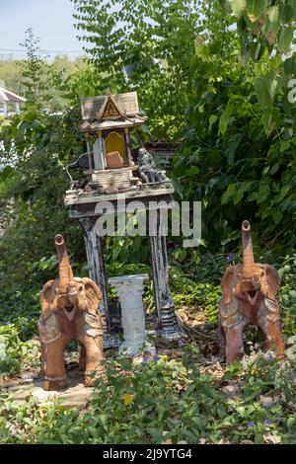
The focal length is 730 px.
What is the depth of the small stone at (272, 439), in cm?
334.8
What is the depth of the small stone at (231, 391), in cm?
383.8
